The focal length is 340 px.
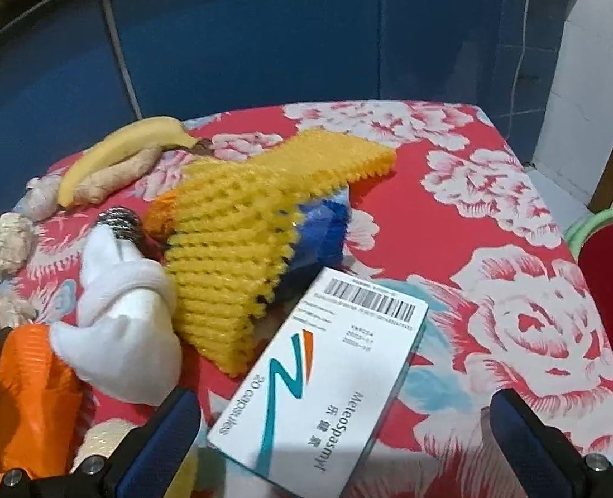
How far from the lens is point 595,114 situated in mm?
777

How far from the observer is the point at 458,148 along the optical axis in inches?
9.74

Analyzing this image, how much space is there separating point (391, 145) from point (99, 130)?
47.2 cm

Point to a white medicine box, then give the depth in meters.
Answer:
[328,386], 0.110 meters

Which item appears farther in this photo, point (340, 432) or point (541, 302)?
point (541, 302)

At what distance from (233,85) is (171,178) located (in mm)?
343

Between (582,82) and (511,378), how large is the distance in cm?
121.7

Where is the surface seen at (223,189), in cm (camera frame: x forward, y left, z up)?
(12.3, 3.1, 2.2)

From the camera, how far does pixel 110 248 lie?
13.2 centimetres

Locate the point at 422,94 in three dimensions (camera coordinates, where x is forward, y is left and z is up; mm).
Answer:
(708, -255, 366)

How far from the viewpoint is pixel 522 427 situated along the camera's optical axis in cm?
7.3

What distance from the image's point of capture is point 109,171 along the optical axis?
0.871 ft

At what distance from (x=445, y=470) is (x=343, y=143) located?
0.642 feet

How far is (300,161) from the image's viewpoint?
201mm

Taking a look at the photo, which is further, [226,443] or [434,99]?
[434,99]

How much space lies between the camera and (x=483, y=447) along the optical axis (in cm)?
10.0

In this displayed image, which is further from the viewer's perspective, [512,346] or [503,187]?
[503,187]

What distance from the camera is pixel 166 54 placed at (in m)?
0.44
